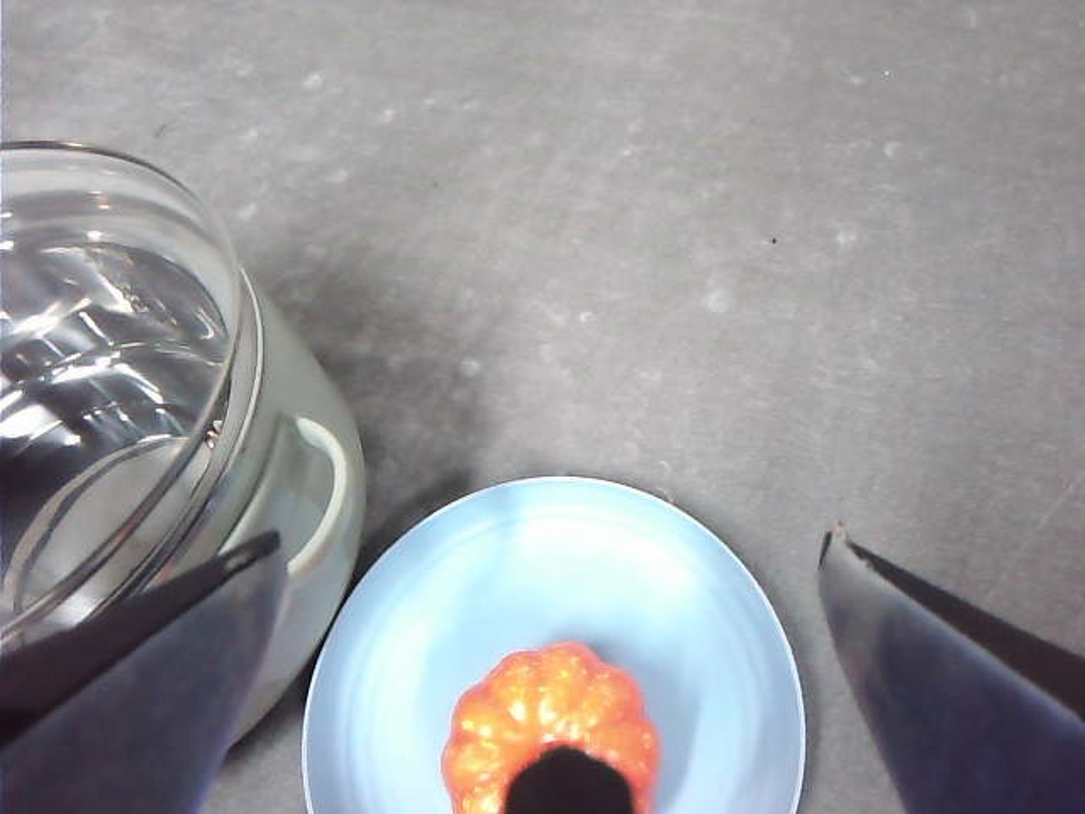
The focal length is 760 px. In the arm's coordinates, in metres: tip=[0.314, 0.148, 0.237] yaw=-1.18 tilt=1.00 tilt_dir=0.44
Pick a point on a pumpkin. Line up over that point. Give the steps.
Pumpkin: pixel (555, 696)
Going straight down, the gripper lands at: (587, 757)
Error right in the picture ≈ -0.011 m
Error up in the picture ≈ 0.020 m
Picture right, in the arm's axes = (cos(yaw), sin(yaw)) = (cos(-1.18), sin(-1.18)) = (0.381, -0.925)
Picture up, in the arm's axes = (-sin(yaw), cos(yaw)) = (0.925, 0.381)
Move = error right × picture right + error up × picture up = -0.011 × (0.381, -0.925) + 0.020 × (0.925, 0.381) = (0.014, 0.018) m
Goal = tip + move = (0.314, 0.148) + (0.014, 0.018) = (0.328, 0.166) m
Length of the move = √(0.014² + 0.018²) = 0.023 m
Already lined up (within 0.02 m)? 0.023 ≥ 0.02, so no
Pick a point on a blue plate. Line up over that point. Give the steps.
Blue plate: pixel (529, 563)
Going straight down, the gripper lands at: (587, 757)
Error right in the picture ≈ -0.026 m
Error up in the picture ≈ 0.094 m
Picture right, in the arm's axes = (cos(yaw), sin(yaw)) = (cos(-1.18), sin(-1.18)) = (0.381, -0.925)
Picture up, in the arm's axes = (-sin(yaw), cos(yaw)) = (0.925, 0.381)
Move = error right × picture right + error up × picture up = -0.026 × (0.381, -0.925) + 0.094 × (0.925, 0.381) = (0.077, 0.060) m
Goal = tip + move = (0.314, 0.148) + (0.077, 0.060) = (0.391, 0.208) m
Length of the move = √(0.077² + 0.060²) = 0.098 m
Already lined up (within 0.02 m)? 0.098 ≥ 0.02, so no
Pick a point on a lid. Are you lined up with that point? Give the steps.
Lid: pixel (126, 338)
Going straight down, the gripper lands at: (587, 757)
Error right in the picture ≈ -0.218 m
Error up in the picture ≈ 0.186 m
Picture right, in the arm's axes = (cos(yaw), sin(yaw)) = (cos(-1.18), sin(-1.18)) = (0.381, -0.925)
Picture up, in the arm's axes = (-sin(yaw), cos(yaw)) = (0.925, 0.381)
Move = error right × picture right + error up × picture up = -0.218 × (0.381, -0.925) + 0.186 × (0.925, 0.381) = (0.089, 0.273) m
Goal = tip + move = (0.314, 0.148) + (0.089, 0.273) = (0.403, 0.421) m
Length of the move = √(0.089² + 0.273²) = 0.287 m
Lined up (within 0.02 m)? 0.287 ≥ 0.02, so no
